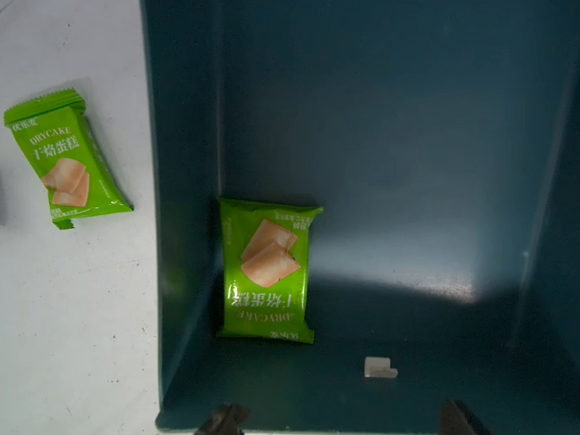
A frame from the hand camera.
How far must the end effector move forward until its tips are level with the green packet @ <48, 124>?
approx. 14.9 centimeters
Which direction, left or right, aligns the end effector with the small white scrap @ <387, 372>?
right
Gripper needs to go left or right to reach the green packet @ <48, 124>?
left
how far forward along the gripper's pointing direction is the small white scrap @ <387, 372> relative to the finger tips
approx. 5.1 centimeters
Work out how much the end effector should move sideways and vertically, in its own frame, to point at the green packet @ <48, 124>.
left 18.7 centimeters, then up 6.4 centimeters
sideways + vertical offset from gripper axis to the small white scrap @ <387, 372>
right 3.1 centimeters, then down 4.1 centimeters
